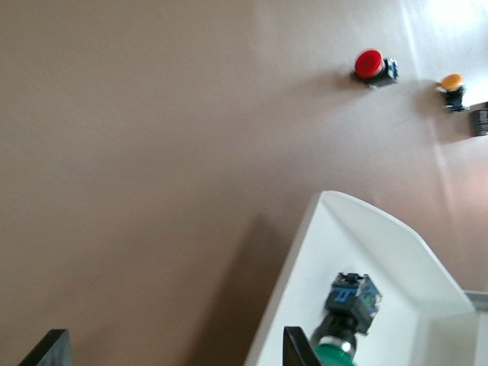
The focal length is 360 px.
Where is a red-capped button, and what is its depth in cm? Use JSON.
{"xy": [369, 62], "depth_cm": 50.8}
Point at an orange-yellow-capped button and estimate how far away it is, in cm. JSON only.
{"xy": [452, 83], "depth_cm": 72.7}
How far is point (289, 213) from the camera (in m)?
0.42
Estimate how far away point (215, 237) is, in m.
0.35
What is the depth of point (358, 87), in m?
0.54
